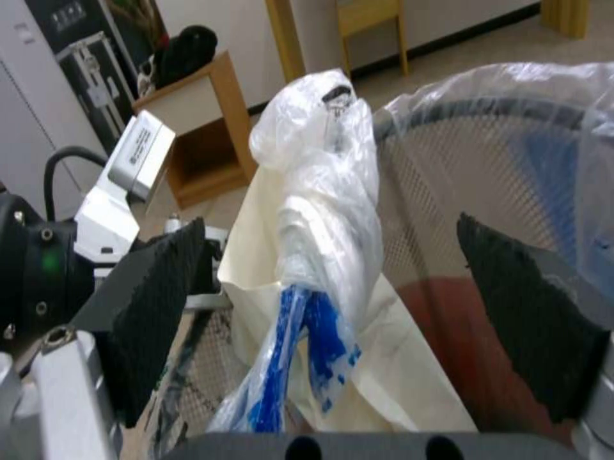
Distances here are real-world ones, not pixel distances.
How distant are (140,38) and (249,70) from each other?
1038mm

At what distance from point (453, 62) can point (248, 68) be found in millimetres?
1253

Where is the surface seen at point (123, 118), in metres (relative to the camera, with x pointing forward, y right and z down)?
(2.211, -1.329, -0.602)

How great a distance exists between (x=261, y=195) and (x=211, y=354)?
0.268 feet

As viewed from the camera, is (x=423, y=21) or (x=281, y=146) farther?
(x=423, y=21)

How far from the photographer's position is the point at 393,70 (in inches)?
73.88

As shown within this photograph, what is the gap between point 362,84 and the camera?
1902mm

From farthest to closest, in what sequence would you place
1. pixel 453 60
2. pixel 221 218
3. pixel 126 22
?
pixel 126 22 > pixel 453 60 > pixel 221 218

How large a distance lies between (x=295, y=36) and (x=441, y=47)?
87.4 centimetres

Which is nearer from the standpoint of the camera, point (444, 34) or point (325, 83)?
point (325, 83)

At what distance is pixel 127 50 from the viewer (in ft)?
7.774

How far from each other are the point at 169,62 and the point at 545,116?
140.7cm

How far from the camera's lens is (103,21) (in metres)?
2.316

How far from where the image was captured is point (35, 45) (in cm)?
167.7

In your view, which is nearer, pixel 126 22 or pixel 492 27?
pixel 492 27

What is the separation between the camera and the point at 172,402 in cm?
17.3

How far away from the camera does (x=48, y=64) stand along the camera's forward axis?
1.727 m

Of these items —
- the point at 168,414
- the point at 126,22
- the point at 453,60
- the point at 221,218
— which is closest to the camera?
the point at 168,414

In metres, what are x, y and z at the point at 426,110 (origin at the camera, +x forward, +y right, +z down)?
(0.193, 0.074, -0.056)

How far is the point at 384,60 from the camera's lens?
1944 mm

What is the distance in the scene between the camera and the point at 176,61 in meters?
1.283

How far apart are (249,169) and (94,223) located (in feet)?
4.351

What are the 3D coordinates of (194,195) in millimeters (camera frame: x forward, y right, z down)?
(1525, -559, -127)
